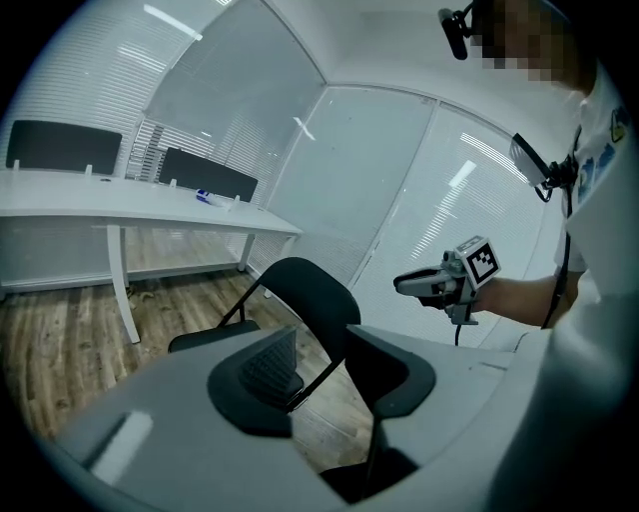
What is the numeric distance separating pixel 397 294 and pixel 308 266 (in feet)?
2.602

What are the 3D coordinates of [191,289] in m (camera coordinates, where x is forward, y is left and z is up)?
(1.017, 1.040, -0.305)

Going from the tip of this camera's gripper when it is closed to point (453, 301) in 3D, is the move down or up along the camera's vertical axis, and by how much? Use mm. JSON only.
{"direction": "down", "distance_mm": 39}

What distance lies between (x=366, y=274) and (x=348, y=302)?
68.4 cm

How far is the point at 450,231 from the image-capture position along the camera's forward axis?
2.695 feet

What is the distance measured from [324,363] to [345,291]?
88.4cm

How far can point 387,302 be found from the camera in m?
1.026

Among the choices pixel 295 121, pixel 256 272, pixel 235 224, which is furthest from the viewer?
pixel 256 272

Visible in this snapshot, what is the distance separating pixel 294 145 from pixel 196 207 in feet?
3.961

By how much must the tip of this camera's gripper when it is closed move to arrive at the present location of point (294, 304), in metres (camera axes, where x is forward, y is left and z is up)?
(0.422, 0.092, -0.136)

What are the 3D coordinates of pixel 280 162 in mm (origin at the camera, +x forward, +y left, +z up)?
(1392, 379, 927)

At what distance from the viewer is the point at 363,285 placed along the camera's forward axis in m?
1.110

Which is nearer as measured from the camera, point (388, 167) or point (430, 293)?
point (430, 293)

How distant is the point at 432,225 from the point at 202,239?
1.862 m

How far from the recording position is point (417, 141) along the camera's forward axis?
86.8 cm

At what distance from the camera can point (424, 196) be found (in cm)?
89.0

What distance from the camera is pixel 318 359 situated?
3.336 feet

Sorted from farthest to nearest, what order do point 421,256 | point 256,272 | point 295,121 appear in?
point 256,272, point 295,121, point 421,256

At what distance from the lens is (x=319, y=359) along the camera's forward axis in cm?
102.5

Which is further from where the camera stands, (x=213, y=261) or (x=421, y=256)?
(x=213, y=261)

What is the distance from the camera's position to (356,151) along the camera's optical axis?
3.565 feet

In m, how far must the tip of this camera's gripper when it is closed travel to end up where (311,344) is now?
1.243

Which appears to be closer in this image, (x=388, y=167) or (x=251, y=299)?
(x=388, y=167)

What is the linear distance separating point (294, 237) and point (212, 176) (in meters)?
0.805

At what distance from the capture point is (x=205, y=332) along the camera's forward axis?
18.61 inches

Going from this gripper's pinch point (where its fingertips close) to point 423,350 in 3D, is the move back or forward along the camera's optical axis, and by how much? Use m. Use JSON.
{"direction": "back", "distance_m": 0.063}

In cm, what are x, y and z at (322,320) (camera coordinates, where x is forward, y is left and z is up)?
(47.3, -2.0, -22.4)
